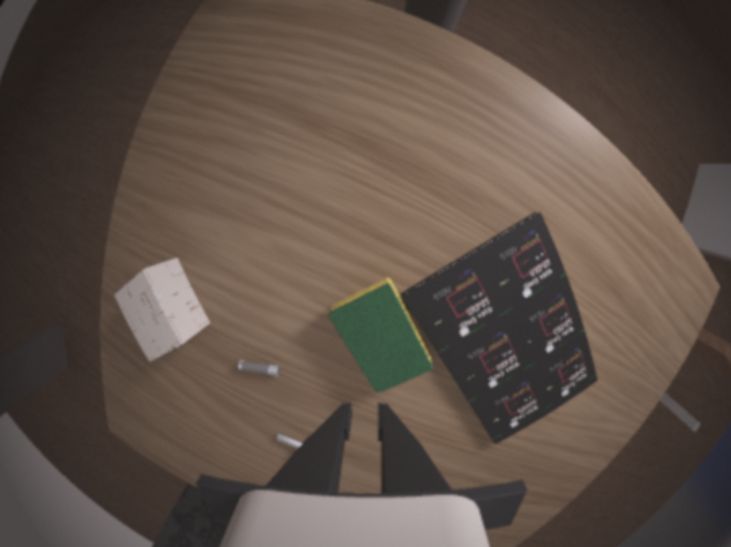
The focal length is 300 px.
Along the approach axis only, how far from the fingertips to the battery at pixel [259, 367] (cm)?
12.6 centimetres
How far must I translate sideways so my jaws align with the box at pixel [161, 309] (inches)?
left 7.4 inches
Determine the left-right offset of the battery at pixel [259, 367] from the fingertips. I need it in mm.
left 116 millimetres
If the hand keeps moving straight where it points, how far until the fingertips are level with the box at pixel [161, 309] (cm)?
8.0 centimetres
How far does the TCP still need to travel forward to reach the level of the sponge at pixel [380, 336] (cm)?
10.9 centimetres
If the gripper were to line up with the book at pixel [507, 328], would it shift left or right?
right
